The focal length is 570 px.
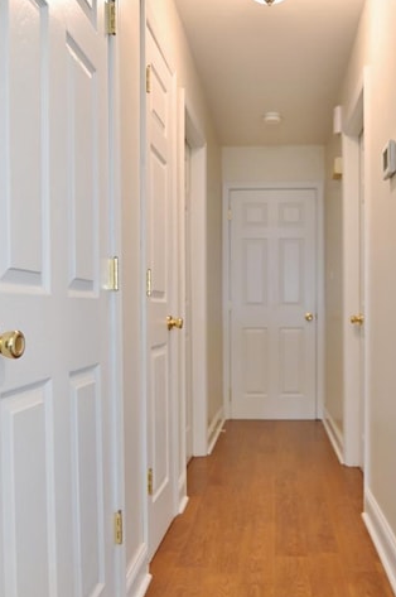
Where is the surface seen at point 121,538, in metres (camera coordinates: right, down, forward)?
(-0.21, 0.69, 1.62)

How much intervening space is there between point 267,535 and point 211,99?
288cm

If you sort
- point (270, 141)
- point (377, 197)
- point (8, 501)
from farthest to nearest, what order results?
point (270, 141) > point (377, 197) > point (8, 501)

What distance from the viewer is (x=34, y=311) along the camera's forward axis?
112 centimetres

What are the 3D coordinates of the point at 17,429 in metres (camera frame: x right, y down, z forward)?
(-0.32, 0.24, 1.04)

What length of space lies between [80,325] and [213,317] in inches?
115

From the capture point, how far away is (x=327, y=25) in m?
2.90

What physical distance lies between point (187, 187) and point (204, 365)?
1151mm

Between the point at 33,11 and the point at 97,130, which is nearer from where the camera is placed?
the point at 33,11

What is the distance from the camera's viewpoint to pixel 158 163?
7.59 feet

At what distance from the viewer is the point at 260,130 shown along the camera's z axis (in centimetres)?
451

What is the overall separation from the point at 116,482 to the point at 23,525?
0.57 meters

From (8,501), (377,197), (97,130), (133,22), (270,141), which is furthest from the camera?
(270,141)

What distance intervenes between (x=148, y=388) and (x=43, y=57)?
117 cm

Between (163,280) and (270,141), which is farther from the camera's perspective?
(270,141)

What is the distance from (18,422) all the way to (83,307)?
41 cm

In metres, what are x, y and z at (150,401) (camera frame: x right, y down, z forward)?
(-0.17, 0.38, 2.09)

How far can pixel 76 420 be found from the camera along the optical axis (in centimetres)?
133

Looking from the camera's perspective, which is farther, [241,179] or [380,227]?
[241,179]

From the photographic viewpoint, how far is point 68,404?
4.24ft

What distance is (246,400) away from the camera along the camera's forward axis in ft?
15.9

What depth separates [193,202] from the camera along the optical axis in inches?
146

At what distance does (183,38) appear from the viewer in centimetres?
296
